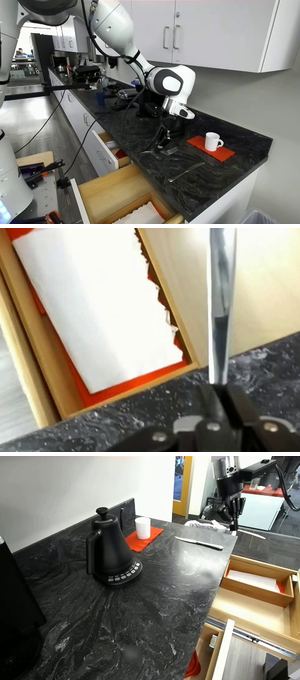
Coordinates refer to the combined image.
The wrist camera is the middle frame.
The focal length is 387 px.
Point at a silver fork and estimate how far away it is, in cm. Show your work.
Location: (221, 283)
Edge pixels: (207, 283), (234, 284)
Span in the image = √((234 - 207)² + (284 - 283)²) = 27 px
Physical span ≈ 1.1 cm
Depth = focal length · physical span / span in the image = 387 · 1.1 / 27 = 15.8 cm
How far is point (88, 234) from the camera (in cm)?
43.6
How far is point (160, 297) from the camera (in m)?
0.429
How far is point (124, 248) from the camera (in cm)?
43.1
